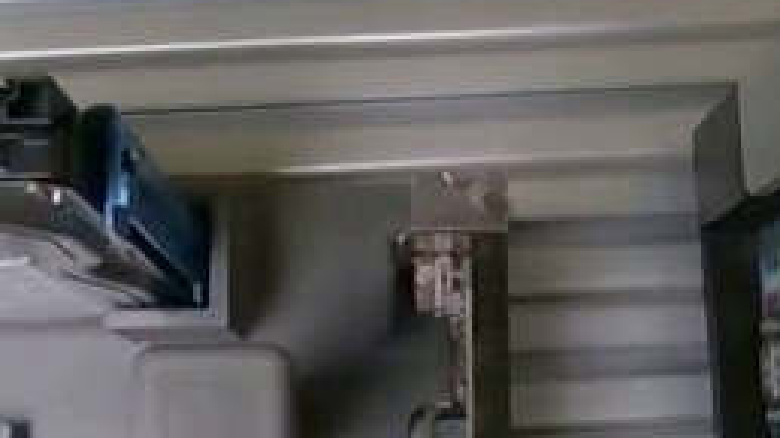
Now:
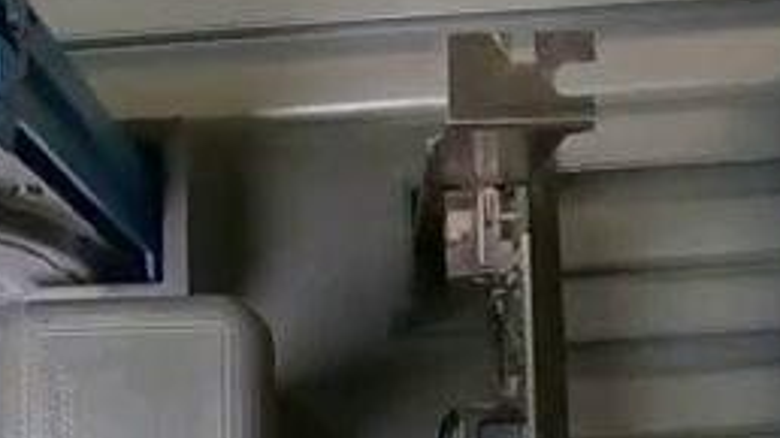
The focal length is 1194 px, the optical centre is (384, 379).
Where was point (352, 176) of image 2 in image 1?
[349, 222]
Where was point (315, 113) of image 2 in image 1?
[321, 171]
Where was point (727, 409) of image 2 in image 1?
[632, 406]
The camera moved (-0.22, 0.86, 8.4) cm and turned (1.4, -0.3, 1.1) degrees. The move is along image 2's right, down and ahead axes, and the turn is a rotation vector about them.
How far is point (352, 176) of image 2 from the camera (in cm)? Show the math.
In image 1: (349, 222)
Lens distortion: small
Without the rotation = (349, 222) rotated by (-1.4, 0.3, -1.1) degrees = (353, 252)
Shift in y = 252 - 176 = 76 px
Pixels from centre = 252 - 379 = -127 px
Depth = (focal length * move down - pixels from centre * move ahead) / shift = (1194 * 0.86 - (-127) * 8.4) / 76 = (1026.84 - (-1066.8)) / 76 = 2093.64 / 76 = 27.5 cm
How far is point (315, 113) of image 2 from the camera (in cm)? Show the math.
In image 1: (321, 171)
Lens distortion: small
Without the rotation = (321, 171) rotated by (-1.4, 0.3, -1.1) degrees = (324, 202)
Shift in y = 202 - 113 = 89 px
Pixels from centre = 202 - 379 = -177 px
Depth = (focal length * move down - pixels from centre * move ahead) / shift = (1194 * 0.86 - (-177) * 8.4) / 89 = (1026.84 - (-1486.8)) / 89 = 2513.64 / 89 = 28.2 cm
